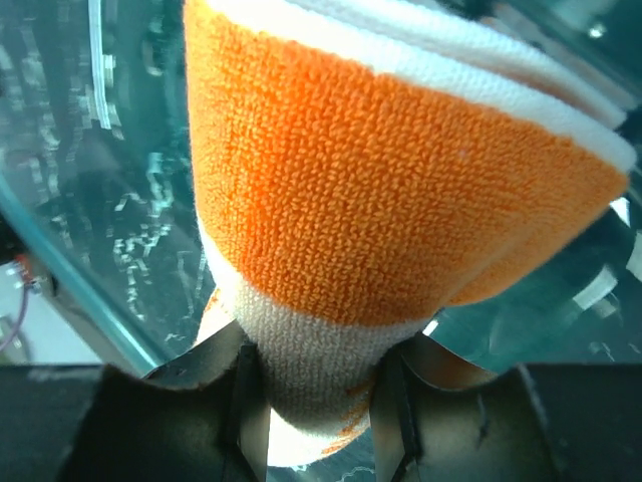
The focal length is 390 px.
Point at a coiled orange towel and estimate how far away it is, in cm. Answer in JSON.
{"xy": [395, 158], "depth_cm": 6.7}
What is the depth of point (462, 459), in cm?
3.9
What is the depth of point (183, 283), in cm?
31.9
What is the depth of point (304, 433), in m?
0.113
